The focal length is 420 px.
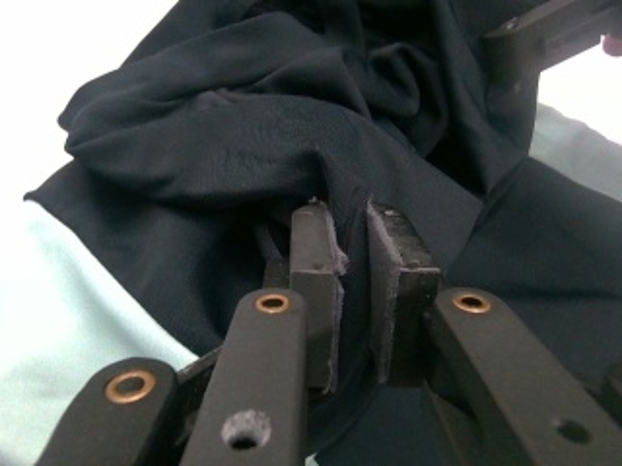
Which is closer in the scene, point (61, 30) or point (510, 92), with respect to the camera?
point (510, 92)

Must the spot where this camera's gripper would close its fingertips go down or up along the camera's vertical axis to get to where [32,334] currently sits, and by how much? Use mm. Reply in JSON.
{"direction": "down", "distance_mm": 22}

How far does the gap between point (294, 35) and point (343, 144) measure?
0.187 ft

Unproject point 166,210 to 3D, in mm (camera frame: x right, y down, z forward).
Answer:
(-40, -6, 116)

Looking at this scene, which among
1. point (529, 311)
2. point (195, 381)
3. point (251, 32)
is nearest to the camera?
point (195, 381)

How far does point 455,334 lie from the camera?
67 mm

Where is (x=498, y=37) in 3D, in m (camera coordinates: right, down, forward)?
(0.065, -0.068, 0.147)

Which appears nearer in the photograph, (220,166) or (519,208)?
(220,166)

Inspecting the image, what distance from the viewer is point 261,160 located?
104 millimetres

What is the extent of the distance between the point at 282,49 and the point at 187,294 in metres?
0.08

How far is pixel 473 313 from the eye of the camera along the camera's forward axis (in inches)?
2.84

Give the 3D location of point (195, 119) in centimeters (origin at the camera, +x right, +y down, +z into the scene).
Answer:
(-3.1, -3.0, 11.1)

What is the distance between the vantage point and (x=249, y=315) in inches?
2.80

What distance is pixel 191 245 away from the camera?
0.363 ft

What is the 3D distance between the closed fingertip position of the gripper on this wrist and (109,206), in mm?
68

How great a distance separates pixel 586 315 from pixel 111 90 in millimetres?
219

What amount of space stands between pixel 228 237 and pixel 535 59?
126mm

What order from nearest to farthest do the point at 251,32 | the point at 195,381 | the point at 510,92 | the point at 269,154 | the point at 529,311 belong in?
the point at 195,381 < the point at 269,154 < the point at 251,32 < the point at 510,92 < the point at 529,311

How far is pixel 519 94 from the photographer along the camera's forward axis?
16.2 centimetres

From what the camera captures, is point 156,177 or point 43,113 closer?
point 156,177

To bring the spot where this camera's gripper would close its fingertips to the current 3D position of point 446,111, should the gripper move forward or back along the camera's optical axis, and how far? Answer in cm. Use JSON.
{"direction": "forward", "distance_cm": 4.0}

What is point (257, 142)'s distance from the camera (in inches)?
4.18

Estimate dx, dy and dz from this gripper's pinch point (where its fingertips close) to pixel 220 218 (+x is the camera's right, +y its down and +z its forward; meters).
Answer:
(-0.032, -0.010, 0.002)

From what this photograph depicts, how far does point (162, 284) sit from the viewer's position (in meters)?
0.10

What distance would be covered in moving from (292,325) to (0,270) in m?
0.11

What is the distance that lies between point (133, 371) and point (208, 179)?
0.06 metres

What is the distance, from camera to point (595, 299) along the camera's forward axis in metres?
0.20
